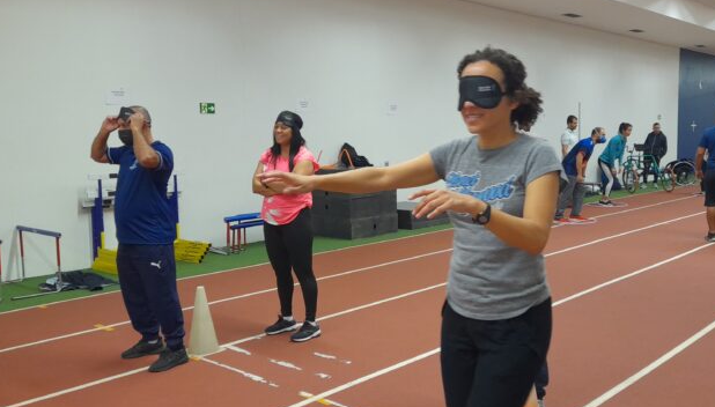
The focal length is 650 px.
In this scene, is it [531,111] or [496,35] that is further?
[496,35]

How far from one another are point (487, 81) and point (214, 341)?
3.62 meters

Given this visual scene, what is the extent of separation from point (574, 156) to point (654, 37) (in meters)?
10.3

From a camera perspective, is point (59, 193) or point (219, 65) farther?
point (219, 65)

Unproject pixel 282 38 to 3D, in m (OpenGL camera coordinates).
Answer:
(-1.17, 2.59, -10.30)

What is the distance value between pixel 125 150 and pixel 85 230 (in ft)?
13.6

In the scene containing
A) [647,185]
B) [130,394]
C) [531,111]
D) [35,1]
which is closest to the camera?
[531,111]

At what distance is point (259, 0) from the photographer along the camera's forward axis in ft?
32.6

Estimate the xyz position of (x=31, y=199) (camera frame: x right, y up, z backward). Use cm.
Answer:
(-383, 5, -788)

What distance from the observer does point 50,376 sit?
4.65 m

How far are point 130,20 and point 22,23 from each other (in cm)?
132

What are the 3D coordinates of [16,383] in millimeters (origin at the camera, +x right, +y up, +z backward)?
(-2299, -1217, -4536)

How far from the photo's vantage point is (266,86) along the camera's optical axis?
10.2 m

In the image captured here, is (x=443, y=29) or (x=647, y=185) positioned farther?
(x=647, y=185)

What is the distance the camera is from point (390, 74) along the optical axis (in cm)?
1214

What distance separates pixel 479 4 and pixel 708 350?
1066cm

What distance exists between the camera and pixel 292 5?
34.0 ft

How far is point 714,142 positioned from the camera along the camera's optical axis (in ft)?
28.7

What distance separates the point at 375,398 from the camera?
4027 millimetres

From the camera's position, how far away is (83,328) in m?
5.78

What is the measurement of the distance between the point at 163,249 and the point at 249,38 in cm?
586

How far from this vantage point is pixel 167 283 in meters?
4.72

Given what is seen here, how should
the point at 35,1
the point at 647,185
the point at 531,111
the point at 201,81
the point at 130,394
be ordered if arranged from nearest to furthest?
the point at 531,111 → the point at 130,394 → the point at 35,1 → the point at 201,81 → the point at 647,185
